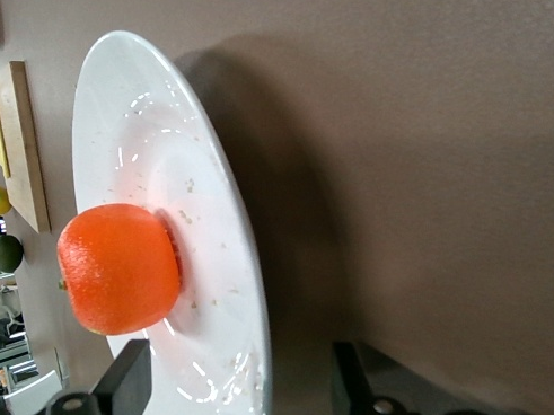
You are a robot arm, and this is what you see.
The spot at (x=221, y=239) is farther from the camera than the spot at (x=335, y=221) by 2.1 inches.
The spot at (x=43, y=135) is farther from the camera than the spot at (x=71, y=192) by 2.9 inches.
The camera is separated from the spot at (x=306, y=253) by 6.7 inches.
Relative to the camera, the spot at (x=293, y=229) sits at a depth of 6.8 inches.
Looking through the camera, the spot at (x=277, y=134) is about 6.8 inches away.
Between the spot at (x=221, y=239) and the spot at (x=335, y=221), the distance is 2.9 inches.
